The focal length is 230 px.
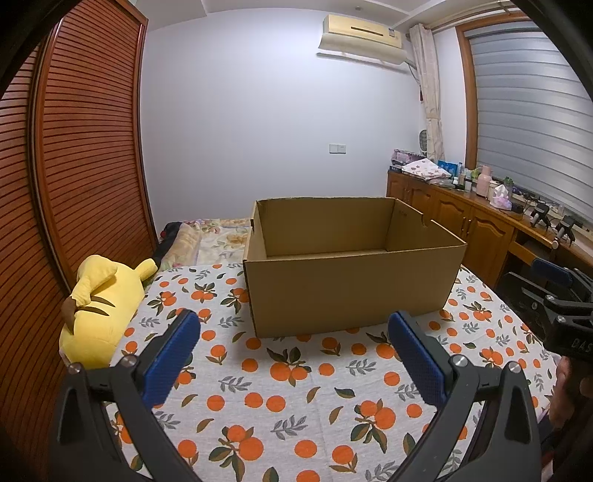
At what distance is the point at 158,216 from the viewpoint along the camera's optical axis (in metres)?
2.014

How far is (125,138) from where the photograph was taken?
791 millimetres

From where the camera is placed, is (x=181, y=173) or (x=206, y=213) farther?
(x=206, y=213)

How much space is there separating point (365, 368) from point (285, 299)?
0.431ft

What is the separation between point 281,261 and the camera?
0.759 ft

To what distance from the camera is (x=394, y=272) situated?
0.257 m

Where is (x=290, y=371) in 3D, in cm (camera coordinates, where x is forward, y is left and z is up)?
(24.0, 0.4, -14.7)

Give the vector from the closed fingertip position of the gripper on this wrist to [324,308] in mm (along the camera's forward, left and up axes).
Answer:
(141, -37, -42)

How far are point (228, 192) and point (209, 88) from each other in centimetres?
103.4

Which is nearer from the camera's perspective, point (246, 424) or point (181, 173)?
point (246, 424)

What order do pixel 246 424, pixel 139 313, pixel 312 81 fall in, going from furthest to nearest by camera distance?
pixel 312 81, pixel 139 313, pixel 246 424

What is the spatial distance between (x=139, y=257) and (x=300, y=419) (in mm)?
1130

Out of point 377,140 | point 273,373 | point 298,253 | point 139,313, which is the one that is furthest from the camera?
point 377,140

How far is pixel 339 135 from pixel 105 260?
2100mm

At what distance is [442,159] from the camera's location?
5.705ft

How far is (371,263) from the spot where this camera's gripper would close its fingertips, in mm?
145

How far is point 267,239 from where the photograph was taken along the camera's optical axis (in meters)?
0.469

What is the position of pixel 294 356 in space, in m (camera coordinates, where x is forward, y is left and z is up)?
(0.260, 0.000, -0.137)

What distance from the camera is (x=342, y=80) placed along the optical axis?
5.659 ft

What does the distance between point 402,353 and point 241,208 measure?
7.152 ft

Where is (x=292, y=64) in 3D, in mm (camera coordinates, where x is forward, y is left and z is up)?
(1599, 11, 1660)

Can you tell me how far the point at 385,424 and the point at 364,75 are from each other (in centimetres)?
250.2

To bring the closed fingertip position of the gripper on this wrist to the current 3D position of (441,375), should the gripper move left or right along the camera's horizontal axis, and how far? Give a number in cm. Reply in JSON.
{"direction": "right", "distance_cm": 5.1}

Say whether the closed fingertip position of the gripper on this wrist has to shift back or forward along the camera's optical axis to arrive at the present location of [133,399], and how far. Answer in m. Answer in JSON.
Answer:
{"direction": "back", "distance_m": 0.086}

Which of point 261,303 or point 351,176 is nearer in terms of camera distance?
point 261,303

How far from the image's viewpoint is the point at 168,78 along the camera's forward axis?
1.426 m

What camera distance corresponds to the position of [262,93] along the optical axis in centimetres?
169.5
